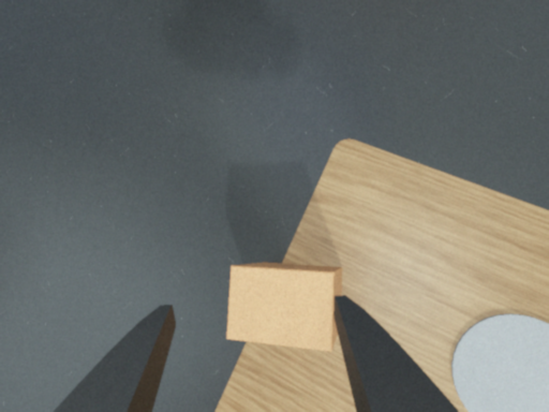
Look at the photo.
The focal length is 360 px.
larger camera distance the box at (284, 304) or pixel (287, 219): pixel (287, 219)
front-most of pixel (145, 33), the coaster at (503, 365): the coaster at (503, 365)
pixel (507, 57) range from camera: 308mm
